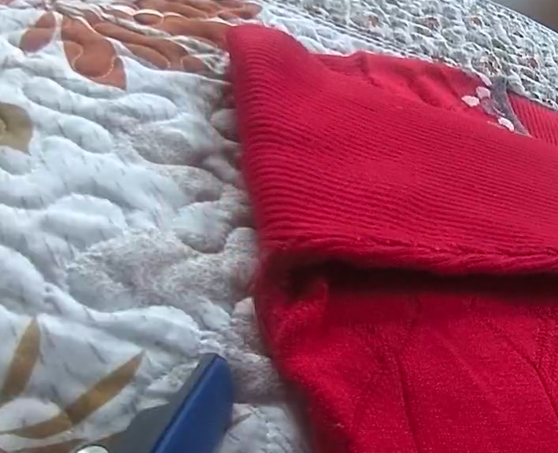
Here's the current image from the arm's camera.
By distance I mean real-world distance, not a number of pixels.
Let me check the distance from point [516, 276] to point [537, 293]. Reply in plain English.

About 1.2 cm apart.

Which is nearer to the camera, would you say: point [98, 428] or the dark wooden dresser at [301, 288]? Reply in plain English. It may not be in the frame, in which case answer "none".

none

